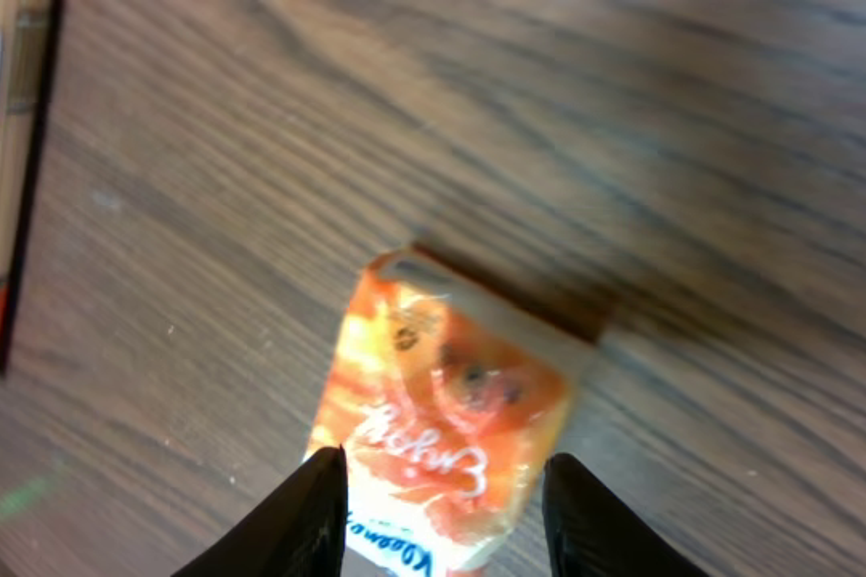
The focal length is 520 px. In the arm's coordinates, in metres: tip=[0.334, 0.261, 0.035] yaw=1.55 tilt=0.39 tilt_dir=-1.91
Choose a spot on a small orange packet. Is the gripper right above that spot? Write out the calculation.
Small orange packet: pixel (446, 401)
Where the gripper would land: (478, 425)
Error right in the image: about -0.007 m
Error up in the image: about 0.004 m
Image right, in the arm's axes = (cos(yaw), sin(yaw)) = (cos(1.55), sin(1.55)) = (0.021, 1.000)
Image up, in the arm's axes = (-sin(yaw), cos(yaw)) = (-1.000, 0.021)
Move = error right * image right + error up * image up = -0.007 * (0.021, 1.000) + 0.004 * (-1.000, 0.021) = (-0.004, -0.007) m
Goal = tip + move = (0.334, 0.261) + (-0.004, -0.007) = (0.330, 0.254) m
Distance to move = sqrt((-0.004)^2 + (-0.007)^2) = 0.008 m
Lined up (within 0.02 m)? 0.008 < 0.02, so yes
